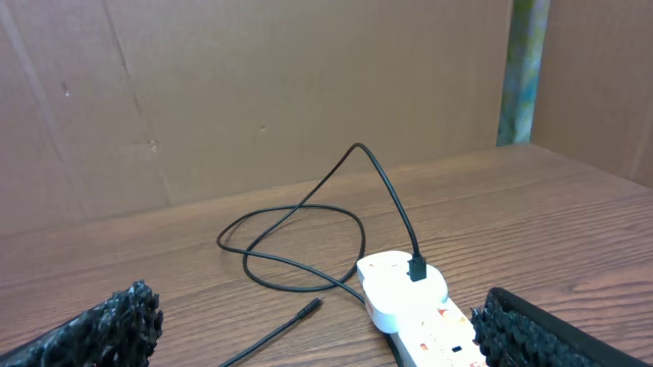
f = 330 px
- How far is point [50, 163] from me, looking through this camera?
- 55.0 cm
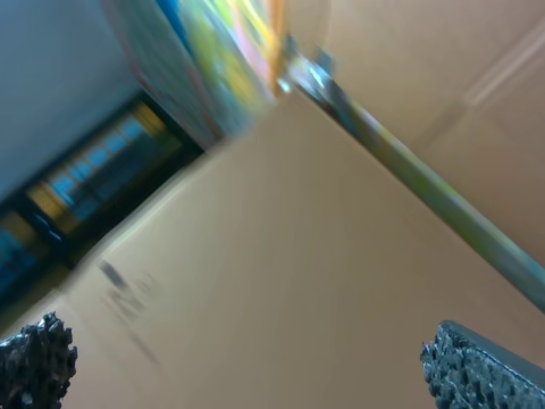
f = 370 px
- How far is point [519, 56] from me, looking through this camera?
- 49.1 cm
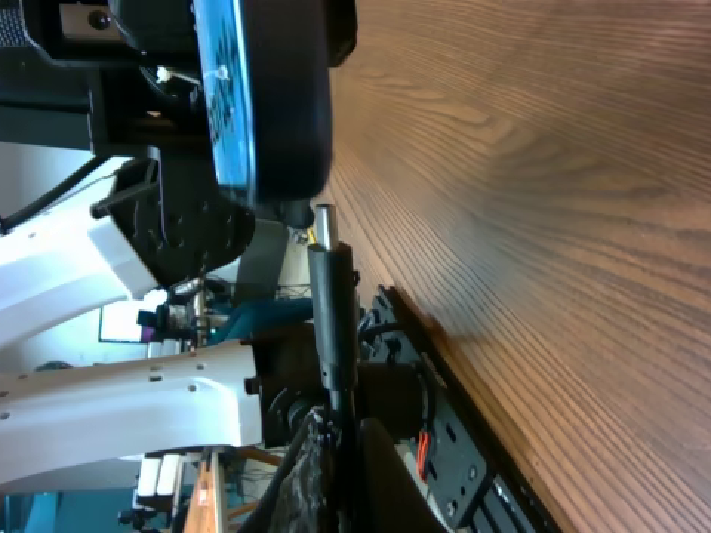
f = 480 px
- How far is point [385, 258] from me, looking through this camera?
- 56.9 cm
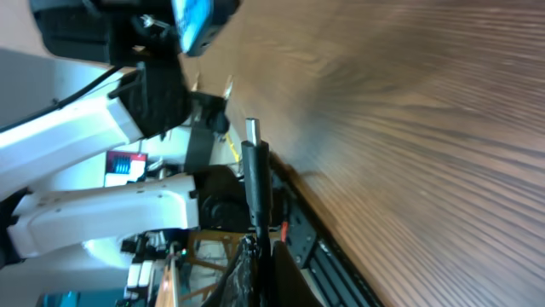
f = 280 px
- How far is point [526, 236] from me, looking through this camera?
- 18.8 cm
